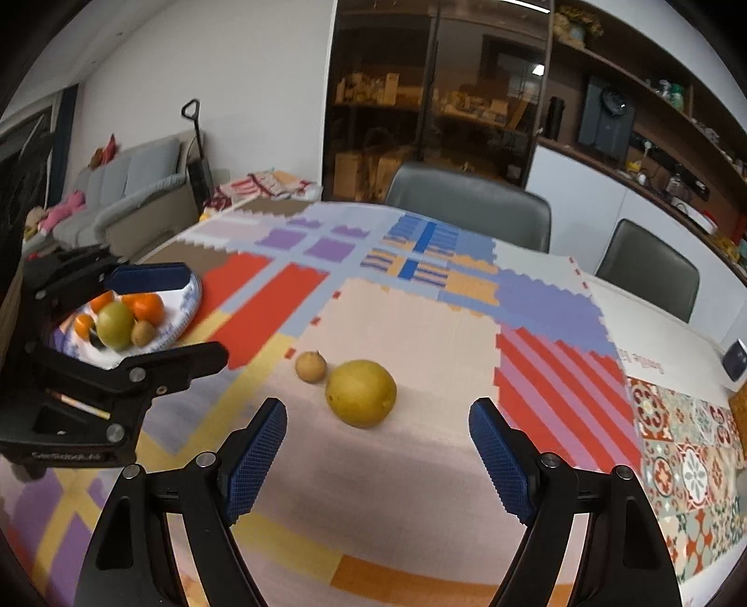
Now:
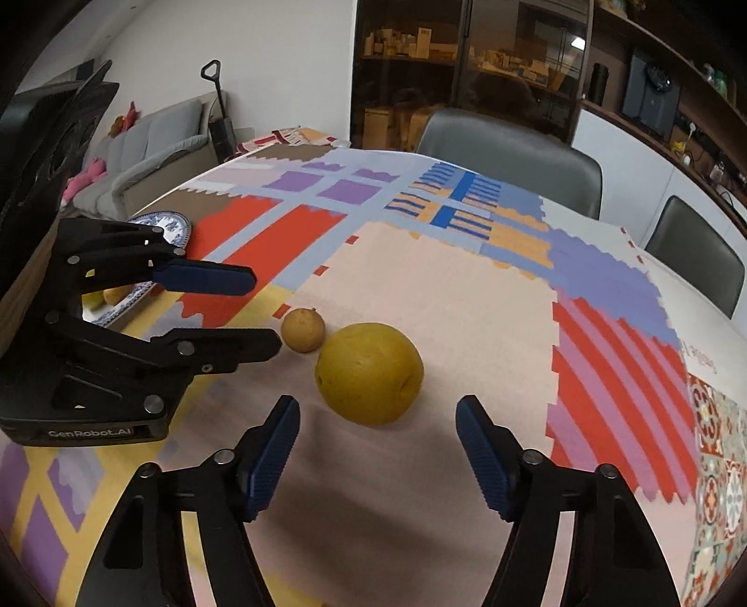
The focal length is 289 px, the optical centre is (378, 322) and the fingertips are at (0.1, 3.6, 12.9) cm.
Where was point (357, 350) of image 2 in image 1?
[354, 378]
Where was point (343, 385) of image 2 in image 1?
[346, 400]
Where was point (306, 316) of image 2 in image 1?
[313, 357]
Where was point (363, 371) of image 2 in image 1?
[357, 390]
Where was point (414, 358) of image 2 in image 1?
[390, 380]
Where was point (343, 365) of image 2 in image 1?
[344, 388]
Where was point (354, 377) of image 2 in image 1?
[352, 394]
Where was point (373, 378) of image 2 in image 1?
[364, 394]
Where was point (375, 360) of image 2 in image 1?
[365, 383]
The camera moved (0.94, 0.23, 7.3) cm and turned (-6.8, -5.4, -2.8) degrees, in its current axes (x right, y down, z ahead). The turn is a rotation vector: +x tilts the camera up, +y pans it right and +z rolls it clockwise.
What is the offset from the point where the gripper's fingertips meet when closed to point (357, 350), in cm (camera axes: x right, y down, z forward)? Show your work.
Same point in image 1: (354, 378)
Lens distortion: small
With the camera's turn undone = (354, 378) rotated by (6.8, 5.4, 2.8) degrees = (380, 342)
Parallax in x = 380 - 357 = 23 px
Pixels from centre = 380 - 378 = 2 px
Depth = (focal length × move right - pixels from centre × move ahead) / parallax = (289 × 0.94 - 2 × 7.3) / 23 = (271.66 - 14.6) / 23 = 257.06 / 23 = 11.2 cm
Right of the camera = (x - centre x) × depth / focal length = (357 - 378) × 11.2 / 289 = -0.8 cm
Down from the camera = (y - centre y) × depth / focal length = (350 - 322) × 11.2 / 289 = 1.1 cm
Offset = (right, down, depth) - fingertips = (-0.8, 1.1, 11.2) - (0.1, 3.6, 12.9) = (-0.9, -2.5, -1.7) cm
Between the fingers? no
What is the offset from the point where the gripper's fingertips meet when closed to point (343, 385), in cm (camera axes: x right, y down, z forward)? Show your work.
Same point in image 1: (346, 400)
Lens distortion: small
With the camera's turn undone = (346, 400) rotated by (6.8, 5.4, 2.8) degrees = (371, 363)
Parallax in x = 371 - 343 = 28 px
Pixels from centre = 371 - 378 = -7 px
Depth = (focal length × move right - pixels from centre × move ahead) / parallax = (289 × 0.94 - (-7) × 7.3) / 28 = (271.66 - (-51.1)) / 28 = 322.76 / 28 = 11.5 cm
Right of the camera = (x - centre x) × depth / focal length = (343 - 378) × 11.5 / 289 = -1.4 cm
Down from the camera = (y - centre y) × depth / focal length = (385 - 322) × 11.5 / 289 = 2.5 cm
Offset = (right, down, depth) - fingertips = (-1.4, 2.5, 11.5) - (0.1, 3.6, 12.9) = (-1.5, -1.1, -1.4) cm
Between the fingers? maybe
